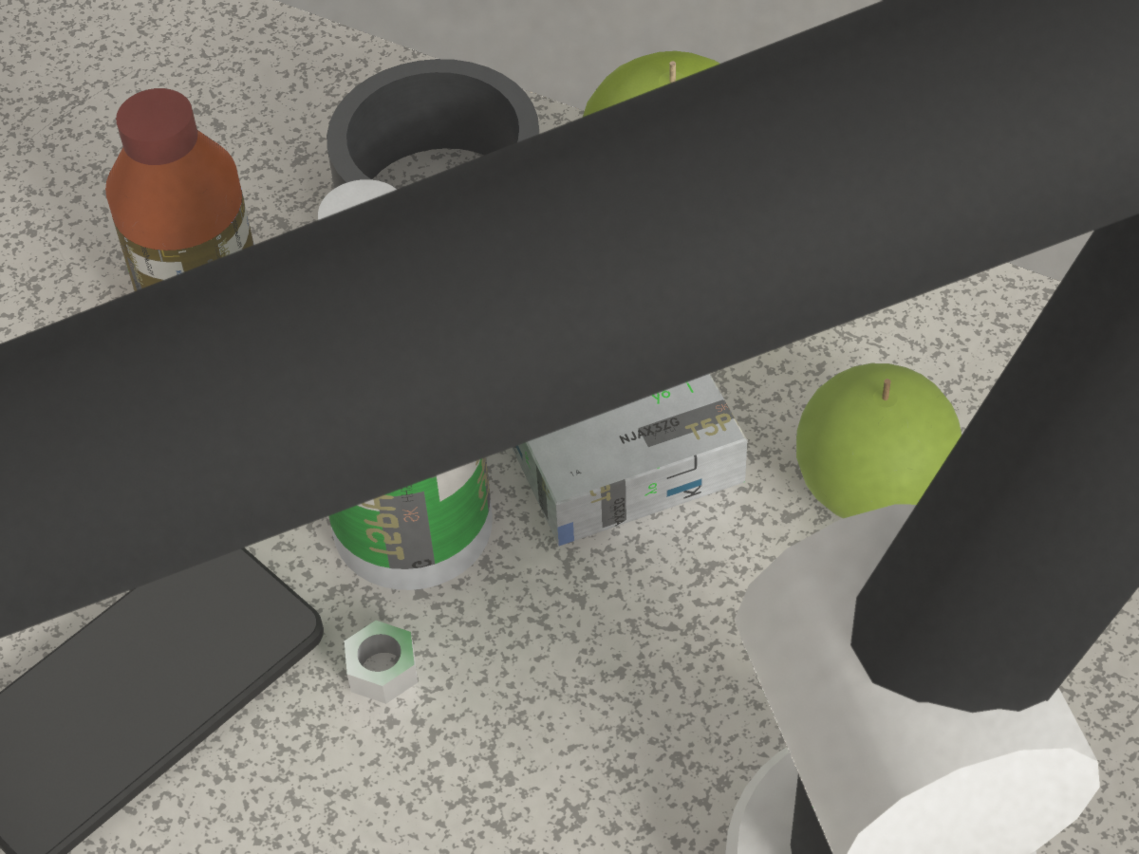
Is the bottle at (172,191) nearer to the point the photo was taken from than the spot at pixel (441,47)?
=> Yes.
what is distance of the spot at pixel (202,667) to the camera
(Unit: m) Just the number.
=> 0.803
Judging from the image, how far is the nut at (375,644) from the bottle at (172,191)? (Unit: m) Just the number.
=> 0.198
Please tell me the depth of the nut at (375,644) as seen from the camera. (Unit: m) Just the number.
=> 0.808
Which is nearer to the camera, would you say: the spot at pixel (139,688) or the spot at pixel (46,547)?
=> spot at pixel (46,547)
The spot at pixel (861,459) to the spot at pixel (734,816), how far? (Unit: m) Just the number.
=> 0.151
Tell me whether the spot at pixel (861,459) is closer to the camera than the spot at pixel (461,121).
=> Yes.
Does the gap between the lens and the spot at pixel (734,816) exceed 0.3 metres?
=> Yes.
